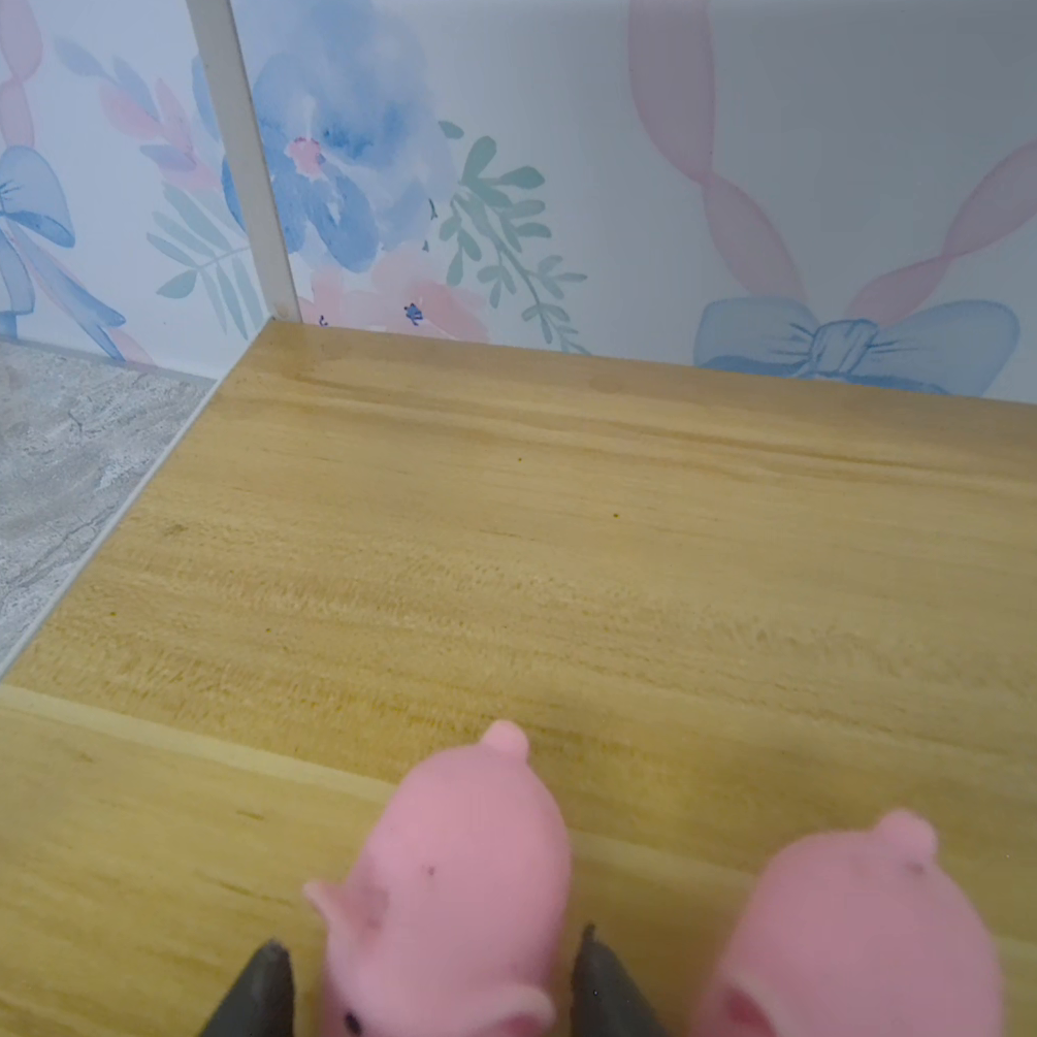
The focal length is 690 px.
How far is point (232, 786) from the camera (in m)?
0.128
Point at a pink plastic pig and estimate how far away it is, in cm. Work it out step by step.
Pixel: (446, 915)
Edge pixels: (327, 947), (563, 929)
Apparent size = sqrt((563 - 327)^2 + (947 - 929)^2) = 237 px
Physical size: about 3.0 cm
Depth = focal length * physical size / apparent size = 690 * 3.0 / 237 = 8.7 cm
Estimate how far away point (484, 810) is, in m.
0.095
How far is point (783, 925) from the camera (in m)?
0.087
